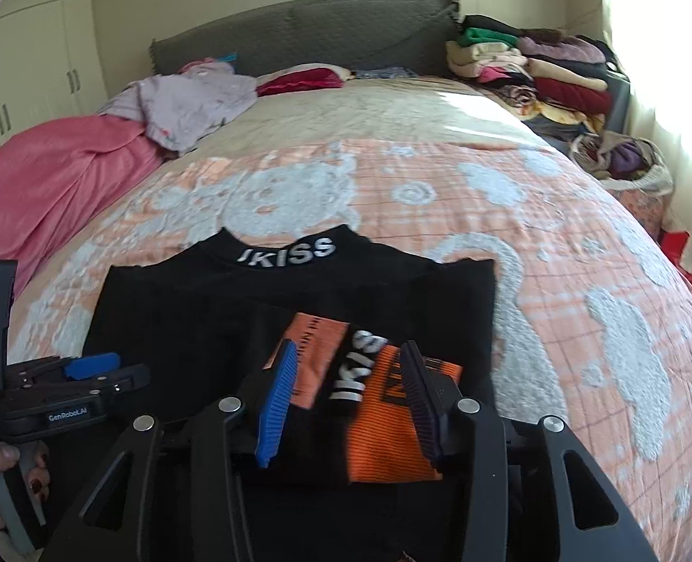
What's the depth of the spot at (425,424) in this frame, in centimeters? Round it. 8 cm, roughly.
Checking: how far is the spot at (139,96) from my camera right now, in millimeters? About 587 mm.
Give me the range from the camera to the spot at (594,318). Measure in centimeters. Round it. The spot at (594,318) sits about 20 cm away.
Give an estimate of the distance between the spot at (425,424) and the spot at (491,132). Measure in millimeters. The distance is about 731 mm.
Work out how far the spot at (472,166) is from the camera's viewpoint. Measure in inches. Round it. Depth: 17 in.
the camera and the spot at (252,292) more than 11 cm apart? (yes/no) yes
